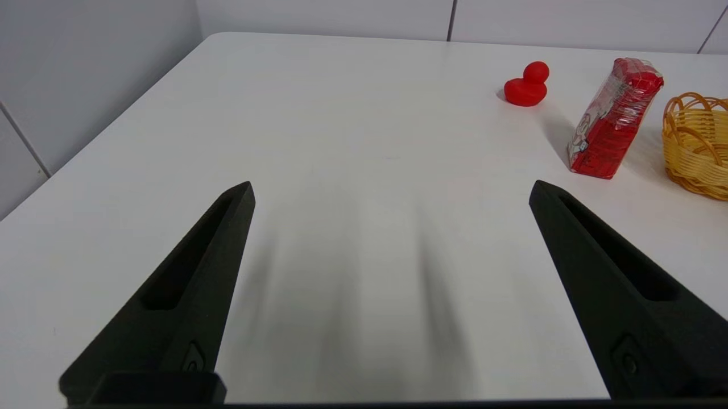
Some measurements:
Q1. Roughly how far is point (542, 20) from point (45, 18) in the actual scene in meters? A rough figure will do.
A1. roughly 0.62 meters

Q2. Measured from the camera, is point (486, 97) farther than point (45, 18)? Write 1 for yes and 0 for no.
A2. 1

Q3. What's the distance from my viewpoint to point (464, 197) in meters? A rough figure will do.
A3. Maybe 0.29 meters.

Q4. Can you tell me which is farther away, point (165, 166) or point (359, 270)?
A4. I think point (165, 166).

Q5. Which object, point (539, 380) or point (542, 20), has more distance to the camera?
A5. Looks like point (542, 20).

